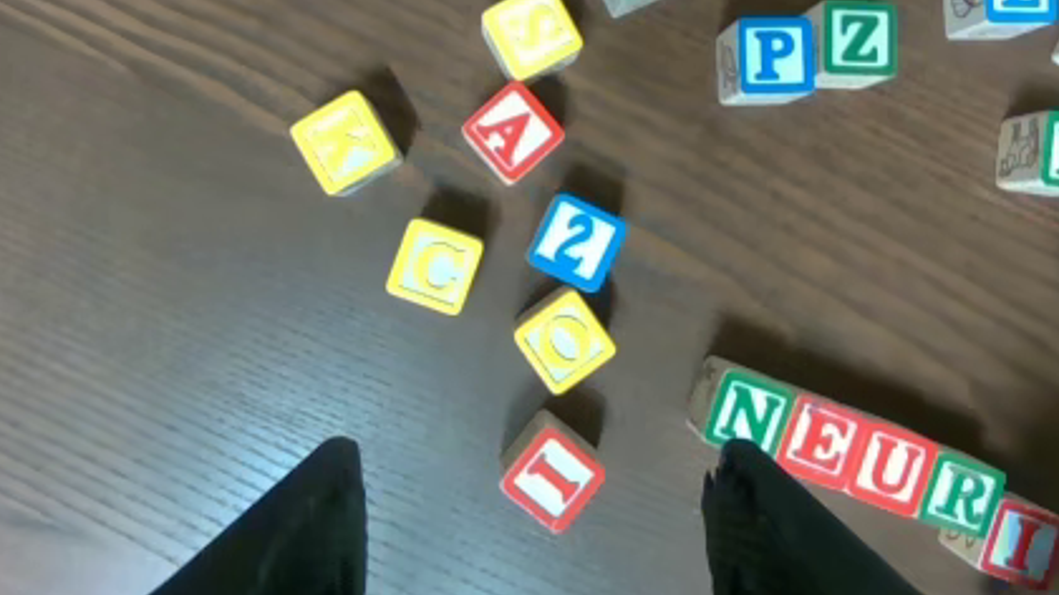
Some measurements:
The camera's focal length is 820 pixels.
The yellow cube located at (561, 336) is roughly 1.2 inches across.
Seen from the camera, the yellow cube located at (561, 336) lies at a depth of 12.3 inches.
The real-world width of the yellow block located at (341, 137) is close to 1.2 inches.
The estimated depth of the yellow block located at (341, 137) from the camera is 12.2 inches.
